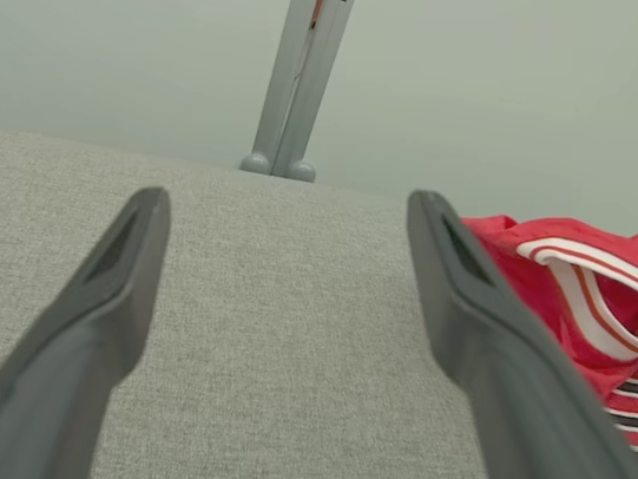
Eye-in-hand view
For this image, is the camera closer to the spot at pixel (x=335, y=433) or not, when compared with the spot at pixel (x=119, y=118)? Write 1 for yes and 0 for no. 1
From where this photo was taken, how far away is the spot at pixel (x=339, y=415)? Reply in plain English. Estimated at 26.8 cm.
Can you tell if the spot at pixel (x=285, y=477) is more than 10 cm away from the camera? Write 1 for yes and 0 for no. 1
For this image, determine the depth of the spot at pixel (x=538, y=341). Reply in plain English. The spot at pixel (x=538, y=341) sits about 7.9 cm away.
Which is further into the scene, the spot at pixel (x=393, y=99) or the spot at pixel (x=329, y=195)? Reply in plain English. Farther: the spot at pixel (x=393, y=99)
